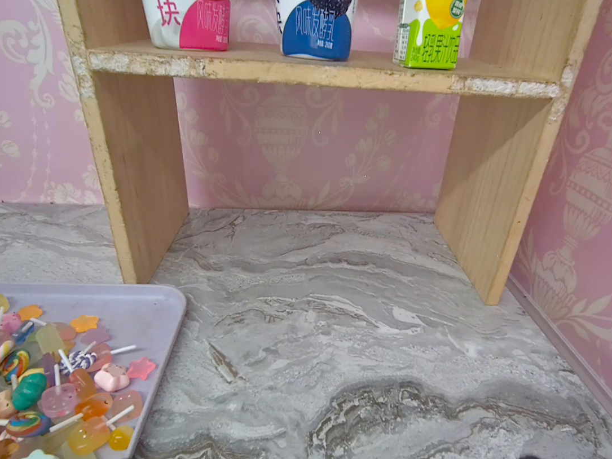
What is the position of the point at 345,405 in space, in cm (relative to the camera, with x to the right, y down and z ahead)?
(3.2, 13.1, 29.0)

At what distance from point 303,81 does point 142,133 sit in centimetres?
19.1

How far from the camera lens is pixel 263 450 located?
0.841ft

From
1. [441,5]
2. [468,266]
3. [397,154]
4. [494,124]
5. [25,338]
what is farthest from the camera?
[397,154]

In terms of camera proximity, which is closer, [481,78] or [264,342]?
[481,78]

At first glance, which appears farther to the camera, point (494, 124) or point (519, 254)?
point (519, 254)

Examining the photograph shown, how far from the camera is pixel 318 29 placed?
325 millimetres

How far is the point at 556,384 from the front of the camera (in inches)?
12.35

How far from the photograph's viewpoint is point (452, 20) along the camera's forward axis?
31.1cm

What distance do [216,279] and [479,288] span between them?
0.299 meters

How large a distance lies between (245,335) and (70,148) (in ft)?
1.390

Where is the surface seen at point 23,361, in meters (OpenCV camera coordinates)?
(-0.214, 0.095, 0.291)

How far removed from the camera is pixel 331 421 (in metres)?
0.278

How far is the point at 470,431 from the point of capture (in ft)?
0.894

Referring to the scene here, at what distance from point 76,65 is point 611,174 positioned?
50.4 centimetres

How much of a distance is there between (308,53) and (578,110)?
33.5 cm

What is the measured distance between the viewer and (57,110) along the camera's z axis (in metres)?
0.566

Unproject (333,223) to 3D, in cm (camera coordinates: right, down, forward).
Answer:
(4.2, -0.6, 56.9)

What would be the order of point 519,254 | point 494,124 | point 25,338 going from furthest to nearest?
point 519,254 → point 494,124 → point 25,338

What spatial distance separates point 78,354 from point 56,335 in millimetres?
31

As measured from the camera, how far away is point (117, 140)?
34.7 cm

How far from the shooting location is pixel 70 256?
1.517ft
